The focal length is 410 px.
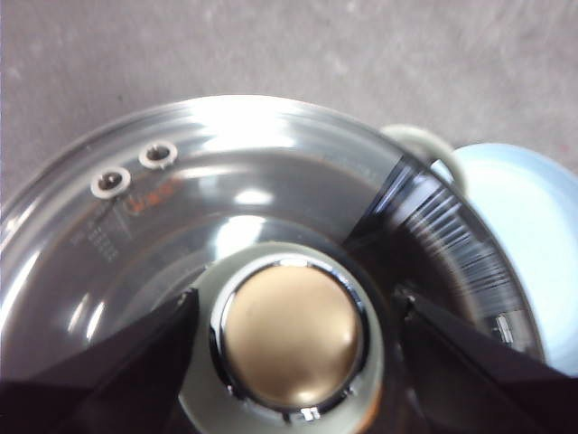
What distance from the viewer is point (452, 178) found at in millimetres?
249

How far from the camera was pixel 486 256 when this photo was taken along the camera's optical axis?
0.654 feet

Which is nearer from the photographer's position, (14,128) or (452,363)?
(452,363)

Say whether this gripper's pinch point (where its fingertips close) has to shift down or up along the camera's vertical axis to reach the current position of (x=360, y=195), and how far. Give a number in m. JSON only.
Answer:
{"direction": "up", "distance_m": 0.039}

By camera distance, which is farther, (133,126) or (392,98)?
(392,98)

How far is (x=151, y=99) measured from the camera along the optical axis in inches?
14.49

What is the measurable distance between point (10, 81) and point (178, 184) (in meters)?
0.26

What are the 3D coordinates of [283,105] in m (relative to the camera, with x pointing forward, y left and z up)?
(0.205, 0.006, 0.056)

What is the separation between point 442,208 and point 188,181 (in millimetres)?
129

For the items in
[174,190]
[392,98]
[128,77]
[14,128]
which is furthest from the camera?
[392,98]

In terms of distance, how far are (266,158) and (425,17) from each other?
1.209 feet

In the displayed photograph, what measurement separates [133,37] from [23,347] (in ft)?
1.06

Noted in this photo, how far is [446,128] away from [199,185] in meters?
0.29

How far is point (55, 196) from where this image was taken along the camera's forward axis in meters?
0.18

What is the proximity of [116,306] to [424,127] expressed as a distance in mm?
326

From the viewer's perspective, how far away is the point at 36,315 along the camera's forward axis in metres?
0.17

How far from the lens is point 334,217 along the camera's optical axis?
0.22m

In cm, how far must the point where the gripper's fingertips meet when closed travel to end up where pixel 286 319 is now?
1.8

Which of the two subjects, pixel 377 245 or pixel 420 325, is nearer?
pixel 420 325

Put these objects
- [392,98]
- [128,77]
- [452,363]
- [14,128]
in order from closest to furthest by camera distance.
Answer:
[452,363], [14,128], [128,77], [392,98]

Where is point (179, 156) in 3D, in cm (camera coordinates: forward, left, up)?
(20.0, 5.7, 3.0)

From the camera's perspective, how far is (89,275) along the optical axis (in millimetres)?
193

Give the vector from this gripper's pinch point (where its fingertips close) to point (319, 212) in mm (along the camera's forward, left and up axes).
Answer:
(92, -13, 30)

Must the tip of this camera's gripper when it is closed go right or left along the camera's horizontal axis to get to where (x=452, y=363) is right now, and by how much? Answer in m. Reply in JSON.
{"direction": "right", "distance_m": 0.036}

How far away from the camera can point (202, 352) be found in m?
0.12

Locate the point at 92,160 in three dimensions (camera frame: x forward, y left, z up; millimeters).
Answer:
(186, 92, 26)

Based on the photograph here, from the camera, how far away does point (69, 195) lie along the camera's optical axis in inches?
7.13
